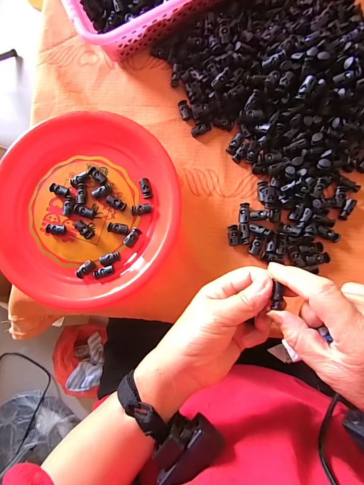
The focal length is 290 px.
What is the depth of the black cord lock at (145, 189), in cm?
38.6
